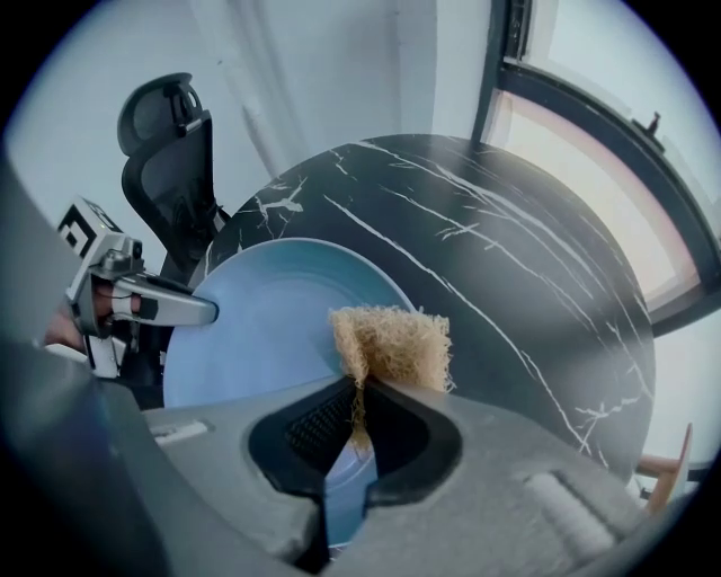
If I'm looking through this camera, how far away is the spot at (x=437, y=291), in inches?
around 5.6 in
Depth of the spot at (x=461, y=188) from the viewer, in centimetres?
around 19.7 cm
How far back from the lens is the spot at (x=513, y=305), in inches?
around 4.9 in
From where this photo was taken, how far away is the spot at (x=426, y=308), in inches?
around 5.4 in
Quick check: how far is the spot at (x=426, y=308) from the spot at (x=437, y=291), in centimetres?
around 1.9 cm
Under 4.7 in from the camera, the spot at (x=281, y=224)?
no
